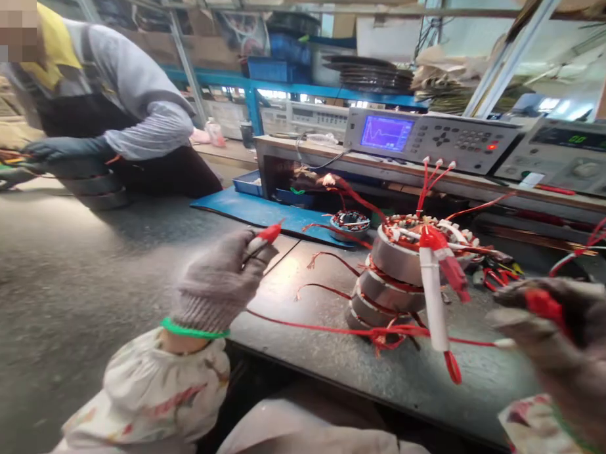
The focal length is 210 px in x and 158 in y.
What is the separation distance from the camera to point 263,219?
693mm

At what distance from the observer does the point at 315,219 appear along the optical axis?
674mm

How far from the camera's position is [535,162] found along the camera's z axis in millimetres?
395

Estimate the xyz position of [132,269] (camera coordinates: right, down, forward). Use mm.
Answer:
(-380, 128, 542)

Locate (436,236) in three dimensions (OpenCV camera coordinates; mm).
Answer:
(118, 11, 165)

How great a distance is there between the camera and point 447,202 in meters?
0.602

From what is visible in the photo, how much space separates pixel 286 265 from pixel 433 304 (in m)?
0.409

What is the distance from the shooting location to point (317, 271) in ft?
1.732

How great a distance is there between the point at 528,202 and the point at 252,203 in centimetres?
82.0

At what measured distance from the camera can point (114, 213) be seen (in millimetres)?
743

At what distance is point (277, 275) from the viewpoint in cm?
50.3

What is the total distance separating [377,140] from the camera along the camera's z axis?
53.5 centimetres

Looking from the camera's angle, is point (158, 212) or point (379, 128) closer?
point (379, 128)

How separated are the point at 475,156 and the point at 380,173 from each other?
0.228 m

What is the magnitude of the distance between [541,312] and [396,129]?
1.864 feet

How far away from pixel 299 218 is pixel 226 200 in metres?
0.324

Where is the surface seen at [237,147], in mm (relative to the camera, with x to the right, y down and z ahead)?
(-476, -786, 1660)

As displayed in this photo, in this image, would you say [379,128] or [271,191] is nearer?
[379,128]

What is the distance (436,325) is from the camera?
151mm

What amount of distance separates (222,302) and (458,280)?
205 millimetres
